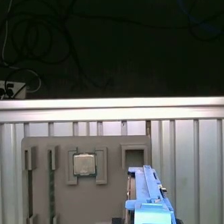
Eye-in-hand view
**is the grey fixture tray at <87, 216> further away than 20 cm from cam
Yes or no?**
yes

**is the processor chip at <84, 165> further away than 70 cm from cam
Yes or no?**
no

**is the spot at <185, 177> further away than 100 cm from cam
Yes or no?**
no

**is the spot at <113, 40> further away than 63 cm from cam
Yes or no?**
yes

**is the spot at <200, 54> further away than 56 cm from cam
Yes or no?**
yes

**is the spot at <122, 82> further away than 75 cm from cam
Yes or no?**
yes

